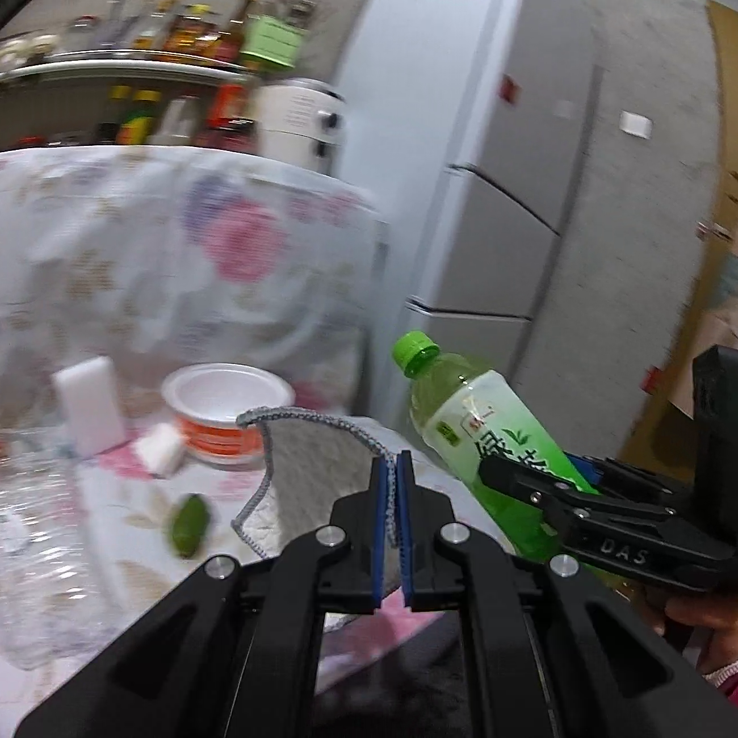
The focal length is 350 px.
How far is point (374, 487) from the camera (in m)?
0.100
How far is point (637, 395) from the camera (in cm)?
83.7
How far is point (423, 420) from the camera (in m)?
0.207
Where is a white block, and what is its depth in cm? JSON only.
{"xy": [87, 388], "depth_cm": 27.0}
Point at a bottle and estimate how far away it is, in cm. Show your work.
Position in the image: (468, 416)
Edge pixels: (450, 469), (525, 405)
Apparent span = sqrt((525 - 450)^2 + (469 - 405)^2) = 99 px
True span: about 5.7 cm
Depth = focal length * true span / apparent span = 350 * 5.7 / 99 = 20.2 cm
